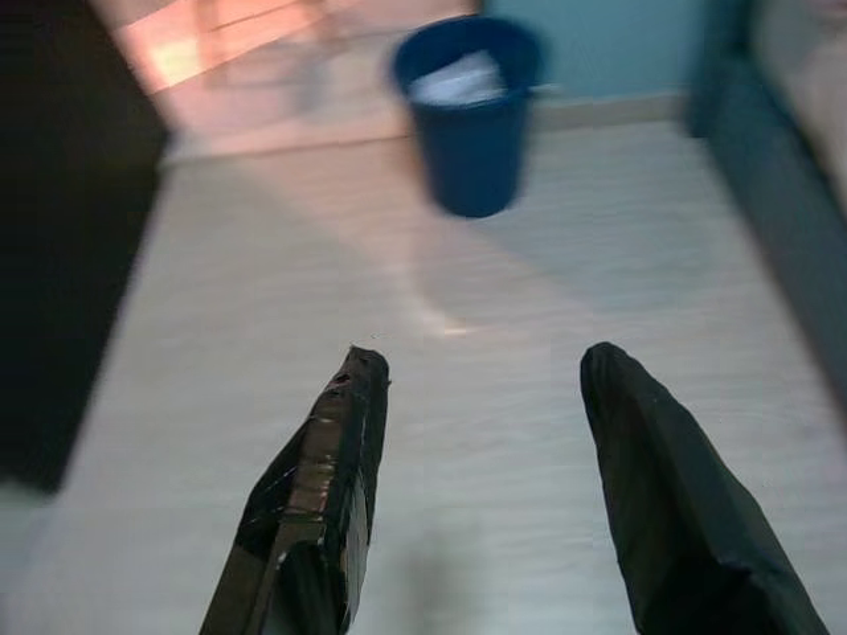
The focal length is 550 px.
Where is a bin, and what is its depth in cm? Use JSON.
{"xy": [469, 111], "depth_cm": 87.7}
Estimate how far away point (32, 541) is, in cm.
85.6
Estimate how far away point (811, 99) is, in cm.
79.3
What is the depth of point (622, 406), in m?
0.085
